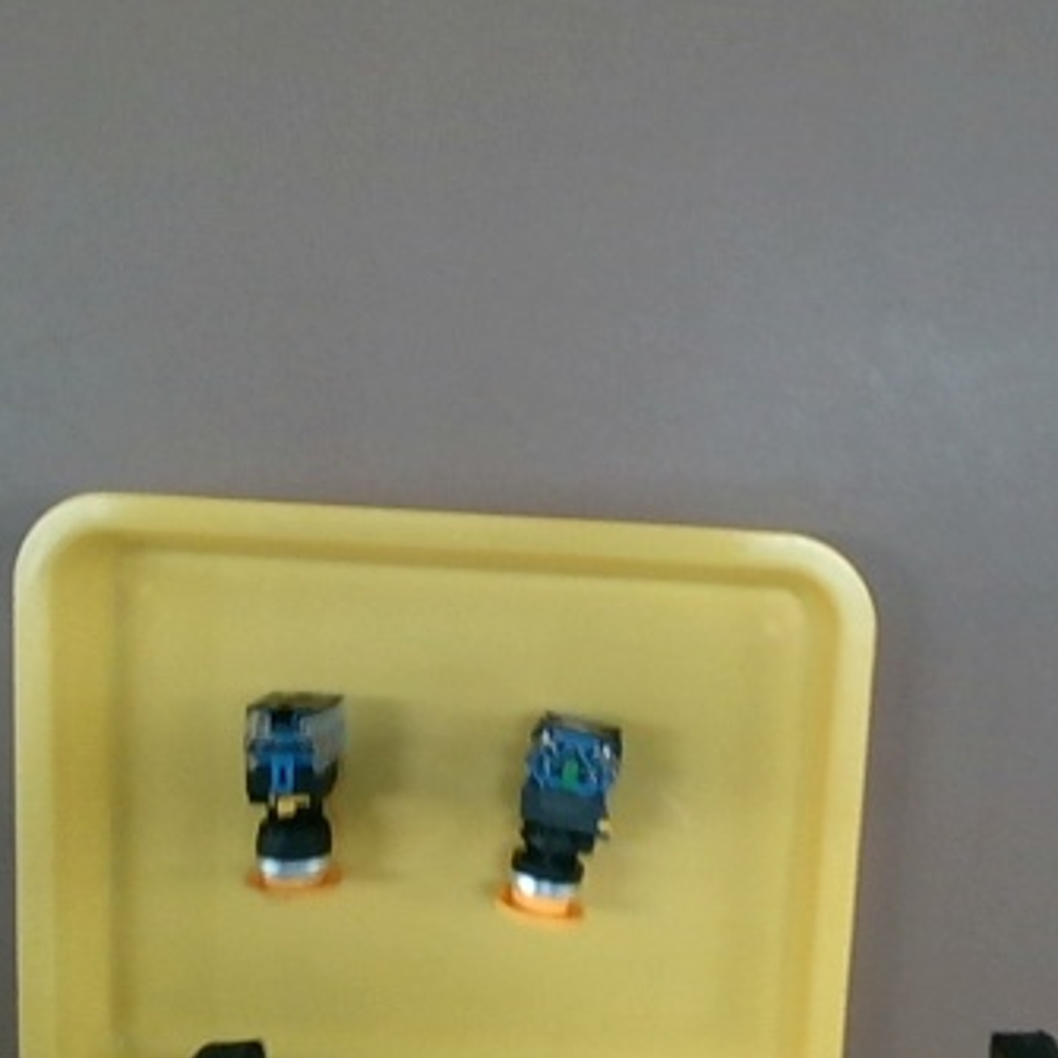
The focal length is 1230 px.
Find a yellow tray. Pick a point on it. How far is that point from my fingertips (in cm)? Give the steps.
Where the fingertips would meet: pixel (631, 1056), depth ~ 16.4 cm
Yellow tray: pixel (664, 1031), depth ~ 52.1 cm
Ahead = object depth - fingertip depth = 52.1 - 16.4 = 35.7 cm
Right of the fingertips ~ -0.9 cm
Down from the fingertips ~ 11.9 cm
Straight-line distance = sqrt(ahead**2 + right**2 + down**2) = sqrt(35.7**2 + (-0.9)**2 + 11.9**2) = 37.6 cm
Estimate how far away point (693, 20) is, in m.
0.470
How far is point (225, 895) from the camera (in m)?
0.513
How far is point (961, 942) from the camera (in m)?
0.515
